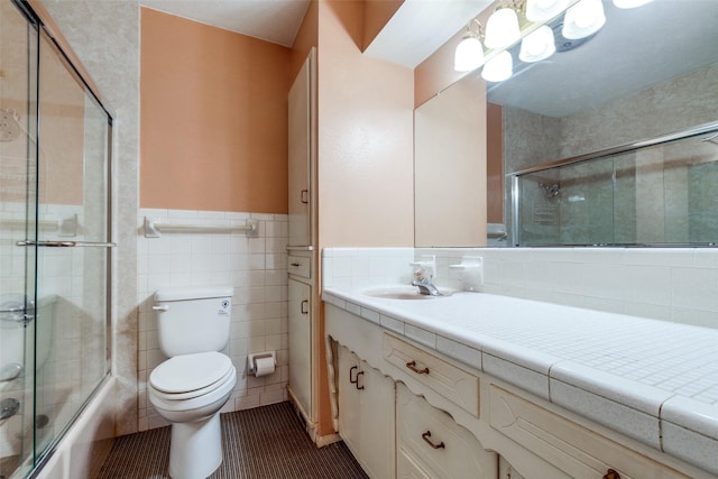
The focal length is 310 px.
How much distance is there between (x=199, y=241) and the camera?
189 cm

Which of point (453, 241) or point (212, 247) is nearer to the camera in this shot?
point (453, 241)

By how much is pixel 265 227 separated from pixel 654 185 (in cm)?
186

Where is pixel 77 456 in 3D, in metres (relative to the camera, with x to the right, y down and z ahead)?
(-1.07, 0.83, 1.20)

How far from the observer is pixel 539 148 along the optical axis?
1.26 meters

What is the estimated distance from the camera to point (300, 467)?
1442 mm

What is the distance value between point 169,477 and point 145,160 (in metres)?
1.61

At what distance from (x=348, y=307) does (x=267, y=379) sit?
43.6 inches

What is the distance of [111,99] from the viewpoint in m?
1.75

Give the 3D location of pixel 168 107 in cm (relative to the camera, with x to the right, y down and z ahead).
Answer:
(-112, -78, 186)

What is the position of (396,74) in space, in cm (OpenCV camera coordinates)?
(22, -97, 184)

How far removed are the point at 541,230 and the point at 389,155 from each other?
893 millimetres

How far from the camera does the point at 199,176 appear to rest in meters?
1.91

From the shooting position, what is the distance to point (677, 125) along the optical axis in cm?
88

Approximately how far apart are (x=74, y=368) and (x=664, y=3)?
2.63 m

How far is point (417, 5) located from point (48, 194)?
184 cm

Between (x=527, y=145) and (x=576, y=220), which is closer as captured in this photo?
(x=576, y=220)

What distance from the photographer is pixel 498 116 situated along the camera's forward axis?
1448mm

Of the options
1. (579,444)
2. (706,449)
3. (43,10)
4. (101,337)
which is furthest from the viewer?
(101,337)

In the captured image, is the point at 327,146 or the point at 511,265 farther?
the point at 327,146

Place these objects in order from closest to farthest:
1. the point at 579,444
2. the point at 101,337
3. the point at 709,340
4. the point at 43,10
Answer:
the point at 579,444 < the point at 709,340 < the point at 43,10 < the point at 101,337

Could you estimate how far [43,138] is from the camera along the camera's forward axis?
1319mm

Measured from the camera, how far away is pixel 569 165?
114 centimetres
